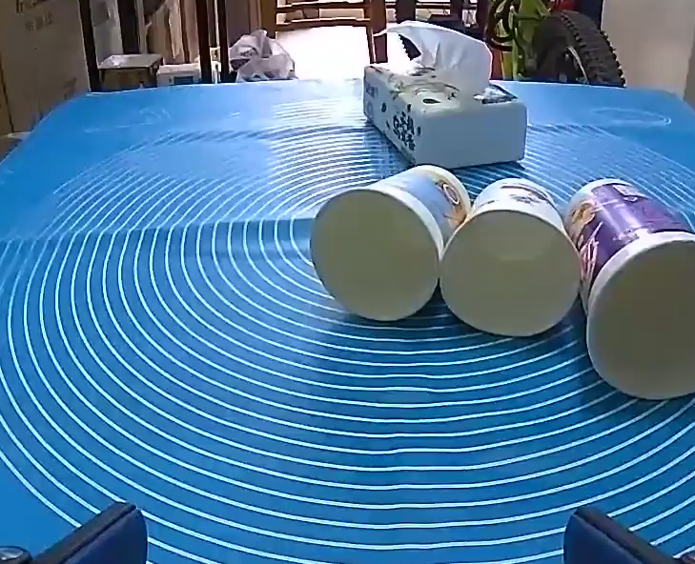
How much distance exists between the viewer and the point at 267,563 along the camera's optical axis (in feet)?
0.79

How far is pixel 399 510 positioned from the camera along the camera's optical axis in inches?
10.34

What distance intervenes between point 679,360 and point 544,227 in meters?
0.09

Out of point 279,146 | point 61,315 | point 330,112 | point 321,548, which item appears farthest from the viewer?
point 330,112

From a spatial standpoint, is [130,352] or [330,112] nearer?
[130,352]

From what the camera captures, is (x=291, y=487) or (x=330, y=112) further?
(x=330, y=112)

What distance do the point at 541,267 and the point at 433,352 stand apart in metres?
0.07

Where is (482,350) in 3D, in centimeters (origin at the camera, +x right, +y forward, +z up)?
(6.6, 34.5, -3.3)

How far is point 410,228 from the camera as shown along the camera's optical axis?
33.8 cm

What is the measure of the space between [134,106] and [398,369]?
48.2 centimetres

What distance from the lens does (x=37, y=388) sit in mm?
326

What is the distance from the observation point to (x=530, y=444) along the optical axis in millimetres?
288

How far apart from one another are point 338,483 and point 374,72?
39.9cm

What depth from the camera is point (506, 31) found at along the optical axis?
120.7 centimetres

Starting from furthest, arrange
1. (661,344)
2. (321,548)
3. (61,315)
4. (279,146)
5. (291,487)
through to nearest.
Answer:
1. (279,146)
2. (61,315)
3. (661,344)
4. (291,487)
5. (321,548)

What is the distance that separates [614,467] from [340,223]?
17.4 cm

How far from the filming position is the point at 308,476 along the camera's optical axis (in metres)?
0.28

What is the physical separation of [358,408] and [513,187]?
153 millimetres

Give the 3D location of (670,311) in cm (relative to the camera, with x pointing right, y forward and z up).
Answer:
(14.1, 28.9, -1.1)

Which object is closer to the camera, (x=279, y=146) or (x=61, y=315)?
(x=61, y=315)

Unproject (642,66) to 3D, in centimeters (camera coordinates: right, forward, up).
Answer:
(75.0, 167.0, 56.9)

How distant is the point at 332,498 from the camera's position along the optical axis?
0.27 m

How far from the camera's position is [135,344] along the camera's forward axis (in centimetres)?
35.4
